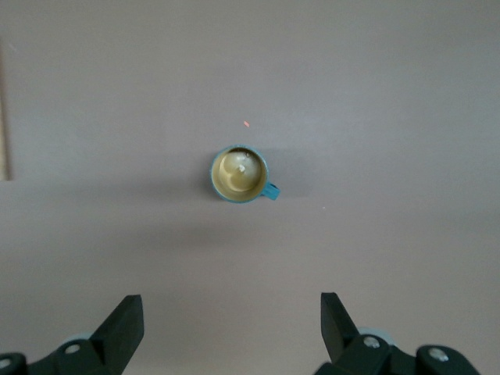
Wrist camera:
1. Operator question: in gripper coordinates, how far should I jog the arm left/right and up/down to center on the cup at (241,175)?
Left by 0.004 meters, up by 0.041 meters.
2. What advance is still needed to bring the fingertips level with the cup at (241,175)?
About 0.360 meters.
